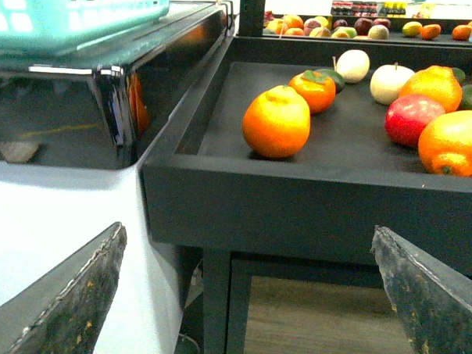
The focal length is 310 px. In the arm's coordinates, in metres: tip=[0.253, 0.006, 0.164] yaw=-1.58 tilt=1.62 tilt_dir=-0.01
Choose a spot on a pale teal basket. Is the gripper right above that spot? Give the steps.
Pale teal basket: at (52, 16)
Going straight down, the gripper lands at: (238, 350)
Error right in the picture ~ -0.117 m
Error up in the picture ~ 0.139 m
Picture right, in the arm's axes = (cos(yaw), sin(yaw)) = (cos(-1.58), sin(-1.58)) = (-0.009, -1.000)
Picture up, in the arm's axes = (-sin(yaw), cos(yaw)) = (1.000, -0.009)
Move = error right * picture right + error up * picture up = -0.117 * (-0.009, -1.000) + 0.139 * (1.000, -0.009) = (0.140, 0.116) m
Target = tip + move = (0.253, 0.006) + (0.140, 0.116) = (0.393, 0.122) m
Distance to move = sqrt(0.140**2 + 0.116**2) = 0.182 m
Lined up (within 0.02 m)? 0.182 >= 0.02, so no
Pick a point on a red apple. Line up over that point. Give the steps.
Red apple: at (410, 113)
Going straight down, the gripper lands at: (238, 350)
Error right in the picture ~ 0.261 m
Error up in the picture ~ 0.342 m
Picture right, in the arm's axes = (cos(yaw), sin(yaw)) = (cos(-1.58), sin(-1.58)) = (-0.009, -1.000)
Picture up, in the arm's axes = (-sin(yaw), cos(yaw)) = (1.000, -0.009)
Move = error right * picture right + error up * picture up = 0.261 * (-0.009, -1.000) + 0.342 * (1.000, -0.009) = (0.340, -0.264) m
Target = tip + move = (0.253, 0.006) + (0.340, -0.264) = (0.593, -0.258) m
Distance to move = sqrt(0.340**2 + (-0.264)**2) = 0.430 m
Already lined up (within 0.02 m)? 0.430 >= 0.02, so no
